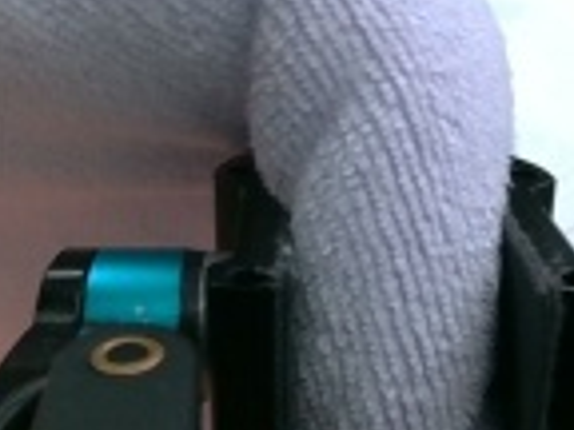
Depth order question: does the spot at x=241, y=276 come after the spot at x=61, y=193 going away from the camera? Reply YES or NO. NO.
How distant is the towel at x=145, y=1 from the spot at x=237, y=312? 1.3 in.
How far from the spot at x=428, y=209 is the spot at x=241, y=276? 0.7 in.
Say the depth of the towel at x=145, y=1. 3.3 in.
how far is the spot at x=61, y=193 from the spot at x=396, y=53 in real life 1.9 in.
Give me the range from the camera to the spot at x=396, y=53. 3.2 in.
